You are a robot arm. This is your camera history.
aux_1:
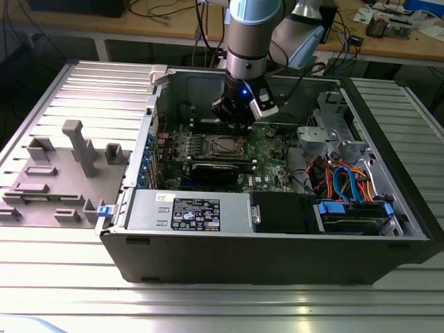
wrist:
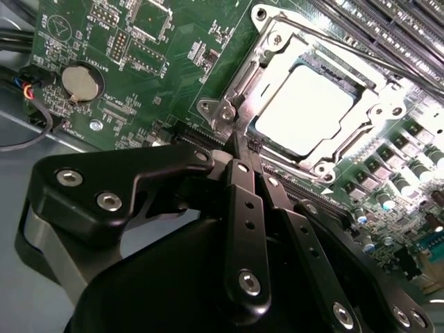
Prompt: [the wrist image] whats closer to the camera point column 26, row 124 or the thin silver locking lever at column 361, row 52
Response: the thin silver locking lever at column 361, row 52

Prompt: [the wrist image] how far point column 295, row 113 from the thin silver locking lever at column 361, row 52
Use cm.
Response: approx. 4.3 cm

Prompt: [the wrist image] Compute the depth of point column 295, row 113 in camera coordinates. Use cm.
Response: approx. 15.1 cm

